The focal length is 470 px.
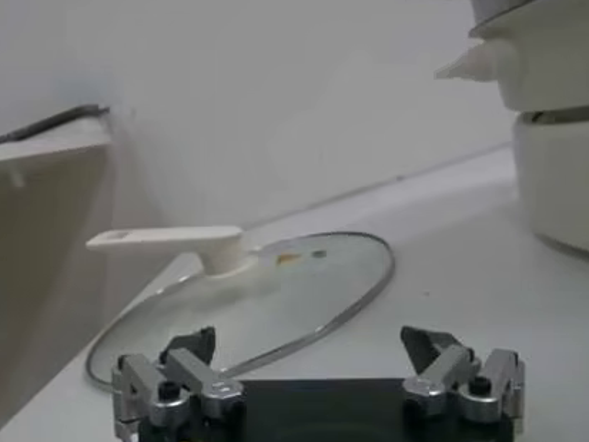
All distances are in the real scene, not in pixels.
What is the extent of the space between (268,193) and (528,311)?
536mm

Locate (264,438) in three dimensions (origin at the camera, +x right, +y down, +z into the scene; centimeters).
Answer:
(-0.9, 6.3, 13.4)

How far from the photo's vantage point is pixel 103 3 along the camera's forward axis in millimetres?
711

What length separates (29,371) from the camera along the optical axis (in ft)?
2.896

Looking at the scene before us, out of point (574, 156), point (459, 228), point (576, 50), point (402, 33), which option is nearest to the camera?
point (576, 50)

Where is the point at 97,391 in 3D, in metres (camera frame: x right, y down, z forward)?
(-0.149, 0.129, 0.349)

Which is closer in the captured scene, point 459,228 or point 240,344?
point 240,344

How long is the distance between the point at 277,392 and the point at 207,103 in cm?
63.3

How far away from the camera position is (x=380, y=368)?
26.9cm

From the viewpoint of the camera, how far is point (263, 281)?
0.424 m

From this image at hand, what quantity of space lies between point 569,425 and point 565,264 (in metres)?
0.147

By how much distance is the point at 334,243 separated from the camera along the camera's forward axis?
48.3 centimetres

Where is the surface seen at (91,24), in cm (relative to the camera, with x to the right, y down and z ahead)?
(-31.4, -30.3, 72.0)

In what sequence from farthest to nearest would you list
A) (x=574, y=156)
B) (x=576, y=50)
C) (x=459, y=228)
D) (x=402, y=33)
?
(x=402, y=33), (x=459, y=228), (x=574, y=156), (x=576, y=50)

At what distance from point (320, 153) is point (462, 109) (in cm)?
21.9

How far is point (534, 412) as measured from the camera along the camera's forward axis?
18.4cm

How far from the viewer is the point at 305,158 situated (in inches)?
29.05

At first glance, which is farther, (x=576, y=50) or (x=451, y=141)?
(x=451, y=141)

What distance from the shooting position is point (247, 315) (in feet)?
1.239

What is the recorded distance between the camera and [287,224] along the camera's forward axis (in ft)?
2.296

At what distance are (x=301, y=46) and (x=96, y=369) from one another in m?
0.523

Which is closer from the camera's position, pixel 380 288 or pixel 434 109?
pixel 380 288

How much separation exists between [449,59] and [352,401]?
640 mm
